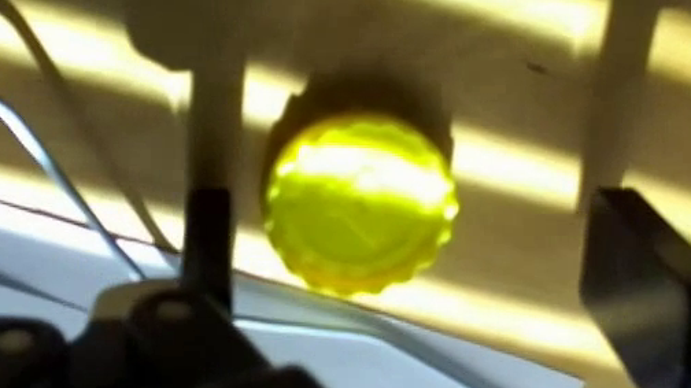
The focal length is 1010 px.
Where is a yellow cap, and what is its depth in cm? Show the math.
Location: (358, 188)
Edge pixels: (266, 233), (450, 172)
Size in the image = √((450 - 266)² + (233 - 172)²) = 194 px
Physical size ≈ 3.1 cm
Depth = focal length · physical size / size in the image = 1010 · 3.1 / 194 = 16.1 cm
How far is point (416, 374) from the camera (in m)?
0.18
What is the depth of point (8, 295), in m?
0.17
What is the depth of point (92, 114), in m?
0.16
